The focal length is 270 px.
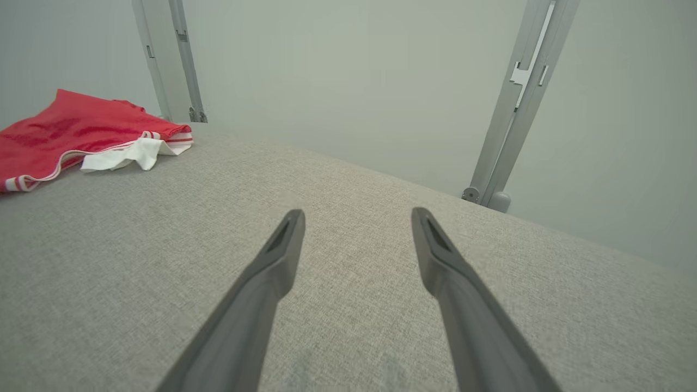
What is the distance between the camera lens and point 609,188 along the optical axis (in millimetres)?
479

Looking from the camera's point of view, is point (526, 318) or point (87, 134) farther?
point (87, 134)

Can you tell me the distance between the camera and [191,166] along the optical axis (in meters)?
0.329

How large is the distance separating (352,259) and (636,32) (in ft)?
1.816

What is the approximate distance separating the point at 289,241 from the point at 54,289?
20.8 cm

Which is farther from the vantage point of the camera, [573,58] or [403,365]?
[573,58]

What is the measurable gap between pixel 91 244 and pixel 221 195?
0.110 metres

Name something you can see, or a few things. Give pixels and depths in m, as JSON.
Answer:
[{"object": "garment", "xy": [70, 133], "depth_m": 0.330}]

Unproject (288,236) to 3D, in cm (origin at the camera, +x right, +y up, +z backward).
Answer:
(-2.0, -1.4, -9.2)

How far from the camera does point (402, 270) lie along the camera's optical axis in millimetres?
206

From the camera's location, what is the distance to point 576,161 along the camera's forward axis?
19.33 inches

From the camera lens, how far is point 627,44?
1.273ft

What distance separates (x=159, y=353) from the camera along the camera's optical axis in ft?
0.475

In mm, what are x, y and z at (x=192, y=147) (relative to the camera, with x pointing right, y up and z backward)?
(-220, 67, -379)

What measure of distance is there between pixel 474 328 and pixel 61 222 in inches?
13.28

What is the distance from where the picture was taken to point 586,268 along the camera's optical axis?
0.222 m

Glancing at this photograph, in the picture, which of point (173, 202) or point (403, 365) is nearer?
point (403, 365)

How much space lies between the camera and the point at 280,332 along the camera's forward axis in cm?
15.9
